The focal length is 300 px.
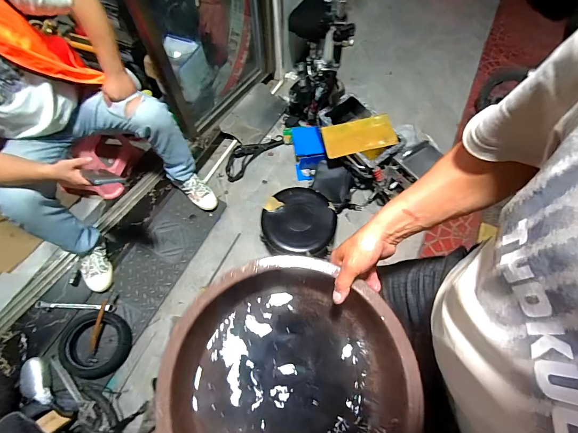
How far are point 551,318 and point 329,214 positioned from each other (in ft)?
3.363

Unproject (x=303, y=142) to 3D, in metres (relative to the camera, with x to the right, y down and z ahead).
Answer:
(0.074, -0.384, 1.558)

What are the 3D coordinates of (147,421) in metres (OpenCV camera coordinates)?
(-0.398, 0.574, 0.848)

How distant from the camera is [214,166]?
1.559 metres

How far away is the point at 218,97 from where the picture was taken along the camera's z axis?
1728mm

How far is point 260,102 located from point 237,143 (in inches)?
12.60

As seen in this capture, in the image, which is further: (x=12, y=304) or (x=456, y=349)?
(x=12, y=304)

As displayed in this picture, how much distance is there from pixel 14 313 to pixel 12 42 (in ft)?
3.334

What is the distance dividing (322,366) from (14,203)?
1.007 meters

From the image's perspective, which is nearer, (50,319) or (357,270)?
(357,270)

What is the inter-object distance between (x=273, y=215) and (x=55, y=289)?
94.3cm

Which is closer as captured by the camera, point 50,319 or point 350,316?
point 350,316

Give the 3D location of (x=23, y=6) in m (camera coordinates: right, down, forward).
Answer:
(-0.724, -0.573, 0.824)

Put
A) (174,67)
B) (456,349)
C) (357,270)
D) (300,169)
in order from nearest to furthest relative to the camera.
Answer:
(456,349) → (357,270) → (174,67) → (300,169)

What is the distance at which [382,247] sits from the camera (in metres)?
0.467

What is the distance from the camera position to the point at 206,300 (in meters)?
0.486

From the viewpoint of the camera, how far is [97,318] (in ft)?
3.954

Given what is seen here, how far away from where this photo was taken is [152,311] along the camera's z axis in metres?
1.276

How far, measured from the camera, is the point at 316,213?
4.128ft

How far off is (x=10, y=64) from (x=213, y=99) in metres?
0.952

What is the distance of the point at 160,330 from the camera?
1242 mm

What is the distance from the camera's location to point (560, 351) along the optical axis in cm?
22.2

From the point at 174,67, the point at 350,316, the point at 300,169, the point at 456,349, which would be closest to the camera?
the point at 456,349
